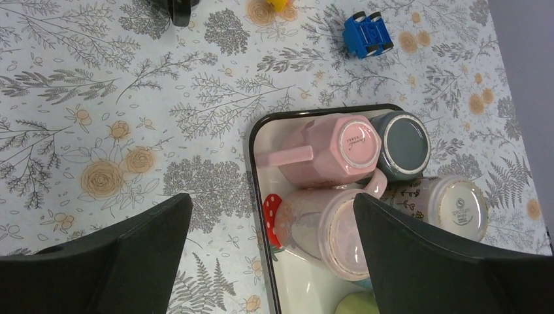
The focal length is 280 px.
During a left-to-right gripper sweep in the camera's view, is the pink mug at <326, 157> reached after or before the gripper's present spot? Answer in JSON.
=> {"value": "after"}
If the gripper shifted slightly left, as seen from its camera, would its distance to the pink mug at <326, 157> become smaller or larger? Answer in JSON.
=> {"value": "larger"}
